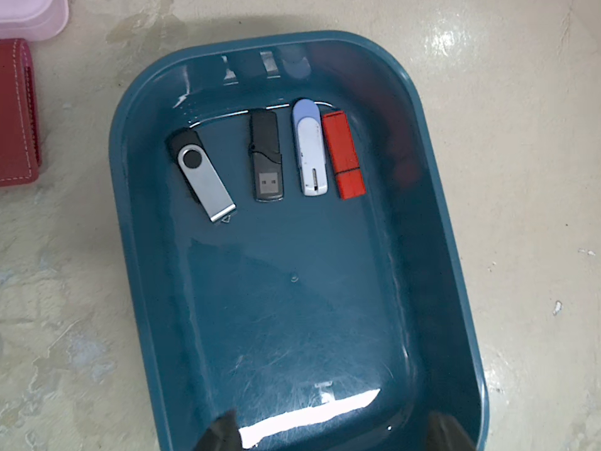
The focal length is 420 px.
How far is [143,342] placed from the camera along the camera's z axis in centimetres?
20.1

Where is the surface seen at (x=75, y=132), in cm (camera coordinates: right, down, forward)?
(-13.4, -5.3, 26.5)

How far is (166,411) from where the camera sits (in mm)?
203

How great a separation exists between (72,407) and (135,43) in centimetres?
20.6

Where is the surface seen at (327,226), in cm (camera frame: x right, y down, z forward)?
(1.8, 0.0, 28.0)

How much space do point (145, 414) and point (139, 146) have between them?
145 millimetres

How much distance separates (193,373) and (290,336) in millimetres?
59

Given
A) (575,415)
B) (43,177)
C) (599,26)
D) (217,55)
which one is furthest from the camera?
(599,26)

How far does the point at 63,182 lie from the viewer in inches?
10.33

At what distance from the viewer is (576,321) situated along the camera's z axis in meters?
0.31

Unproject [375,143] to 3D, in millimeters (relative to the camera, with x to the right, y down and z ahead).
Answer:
(51, -52, 279)

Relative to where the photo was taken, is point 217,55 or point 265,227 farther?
point 265,227

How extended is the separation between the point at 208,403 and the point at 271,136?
15.6cm

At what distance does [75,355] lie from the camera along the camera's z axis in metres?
0.26

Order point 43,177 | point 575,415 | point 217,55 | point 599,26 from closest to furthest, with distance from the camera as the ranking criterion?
point 217,55
point 43,177
point 575,415
point 599,26

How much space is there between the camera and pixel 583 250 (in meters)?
0.31

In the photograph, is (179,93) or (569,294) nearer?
(179,93)

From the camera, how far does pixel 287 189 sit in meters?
0.28

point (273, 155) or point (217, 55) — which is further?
point (273, 155)

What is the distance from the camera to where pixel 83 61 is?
0.27 metres

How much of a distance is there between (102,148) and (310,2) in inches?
6.52

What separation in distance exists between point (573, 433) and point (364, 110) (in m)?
0.27

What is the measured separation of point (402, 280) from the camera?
0.922 ft
